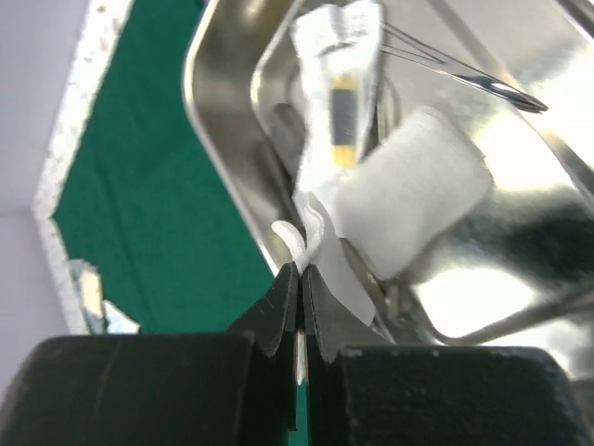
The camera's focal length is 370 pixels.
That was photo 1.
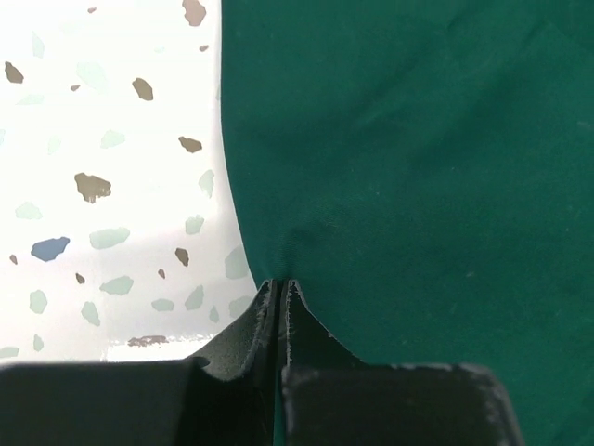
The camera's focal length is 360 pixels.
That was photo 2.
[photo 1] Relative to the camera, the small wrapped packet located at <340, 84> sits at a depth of 17.9 centimetres.
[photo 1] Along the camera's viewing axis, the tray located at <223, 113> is 22.2 centimetres out.
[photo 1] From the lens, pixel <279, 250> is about 19.1 centimetres away.
